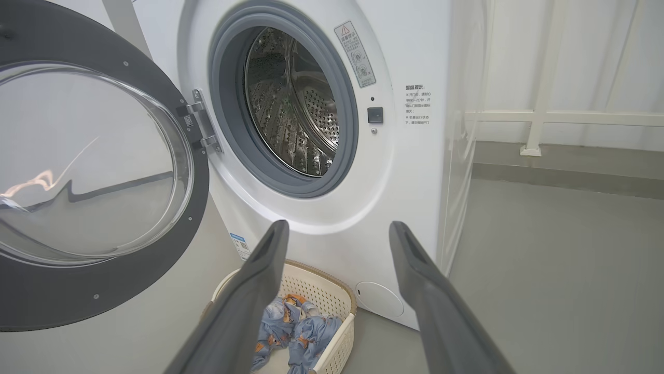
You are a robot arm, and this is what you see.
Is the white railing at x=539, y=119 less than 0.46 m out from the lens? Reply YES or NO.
NO.
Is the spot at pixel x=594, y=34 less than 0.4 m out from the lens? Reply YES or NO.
NO.
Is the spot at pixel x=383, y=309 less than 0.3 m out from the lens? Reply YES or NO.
NO.
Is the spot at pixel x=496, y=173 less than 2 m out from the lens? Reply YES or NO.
YES.
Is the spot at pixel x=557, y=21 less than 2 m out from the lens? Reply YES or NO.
YES.
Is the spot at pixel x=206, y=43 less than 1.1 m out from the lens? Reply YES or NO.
YES.
